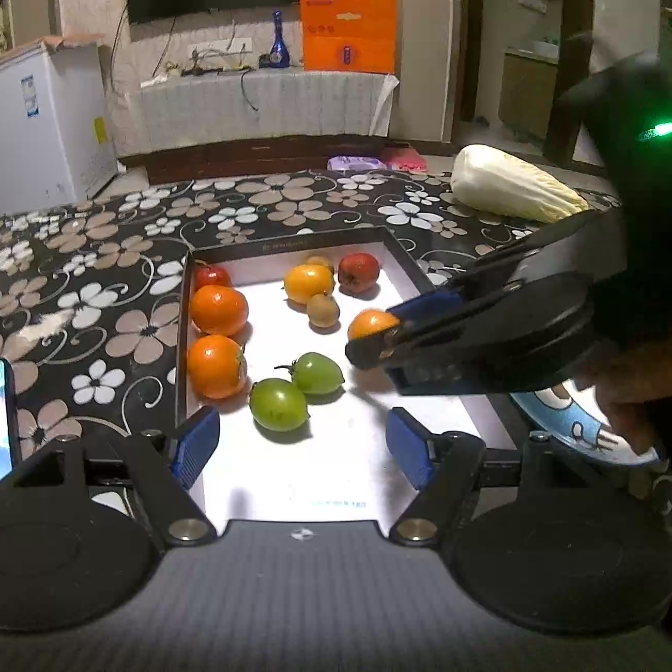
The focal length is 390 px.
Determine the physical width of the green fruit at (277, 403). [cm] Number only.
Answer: 3.2
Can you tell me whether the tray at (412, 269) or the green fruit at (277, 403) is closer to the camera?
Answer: green fruit
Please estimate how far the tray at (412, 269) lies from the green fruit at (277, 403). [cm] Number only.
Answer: 15.3
